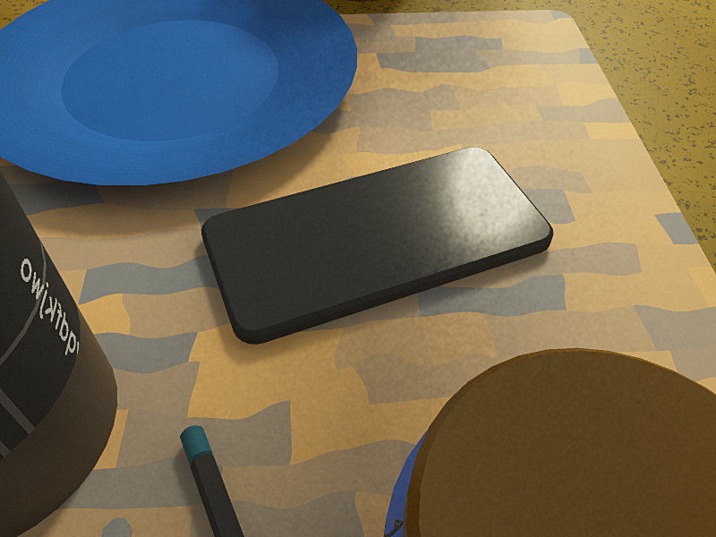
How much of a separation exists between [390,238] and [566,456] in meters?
0.16

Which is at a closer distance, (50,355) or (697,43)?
(50,355)

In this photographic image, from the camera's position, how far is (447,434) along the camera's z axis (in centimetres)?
11.2

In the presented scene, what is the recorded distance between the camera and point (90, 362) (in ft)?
0.65

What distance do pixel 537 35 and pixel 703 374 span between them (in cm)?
23.9

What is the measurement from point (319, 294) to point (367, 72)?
0.552 ft

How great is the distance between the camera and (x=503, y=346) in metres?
0.24

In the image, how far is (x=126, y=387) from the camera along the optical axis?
0.734 feet

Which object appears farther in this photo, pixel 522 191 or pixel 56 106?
pixel 56 106

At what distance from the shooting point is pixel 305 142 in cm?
31.4

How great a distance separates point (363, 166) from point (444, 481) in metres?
0.21

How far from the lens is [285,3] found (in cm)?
38.0

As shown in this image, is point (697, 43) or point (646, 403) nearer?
point (646, 403)

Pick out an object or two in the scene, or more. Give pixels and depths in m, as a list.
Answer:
- plate (166, 85): 0.338 m

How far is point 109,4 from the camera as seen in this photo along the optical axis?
38.0 centimetres

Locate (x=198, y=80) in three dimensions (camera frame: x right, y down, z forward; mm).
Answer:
(-88, -103, 341)

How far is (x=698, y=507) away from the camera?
104 mm

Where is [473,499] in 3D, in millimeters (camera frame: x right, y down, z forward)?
(20, 39, 105)
